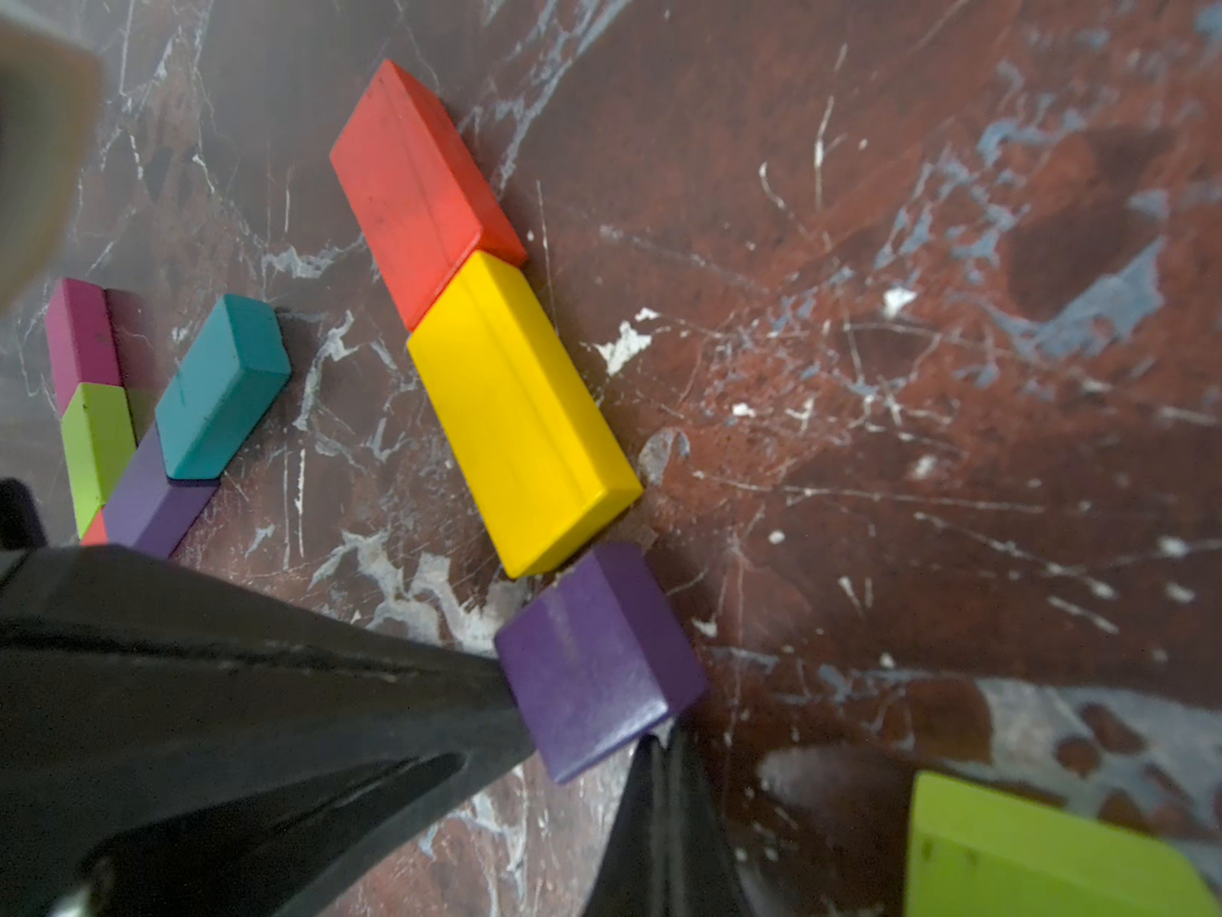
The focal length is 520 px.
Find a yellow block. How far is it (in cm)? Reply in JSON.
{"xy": [544, 466], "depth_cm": 9.8}
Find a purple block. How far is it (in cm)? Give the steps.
Position in the image: (600, 666)
Edge pixels: (515, 699), (673, 614)
Span in the image = √((673 − 515)² + (699 − 614)²) = 179 px
True span ≈ 3.3 cm
Distance = focal length × true span ÷ span in the image = 520 × 3.3 ÷ 179 = 9.6 cm
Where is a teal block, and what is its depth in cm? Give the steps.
Position in the image: (234, 371)
Edge pixels: (171, 477), (271, 308)
Span in the image = √((271 − 171)² + (477 − 308)²) = 196 px
True span ≈ 6.5 cm
Distance = focal length × true span ÷ span in the image = 520 × 6.5 ÷ 196 = 17.2 cm
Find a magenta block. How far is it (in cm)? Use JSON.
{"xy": [76, 319], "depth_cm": 24.1}
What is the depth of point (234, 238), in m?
0.193
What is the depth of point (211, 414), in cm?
16.6
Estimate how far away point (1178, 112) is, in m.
0.067
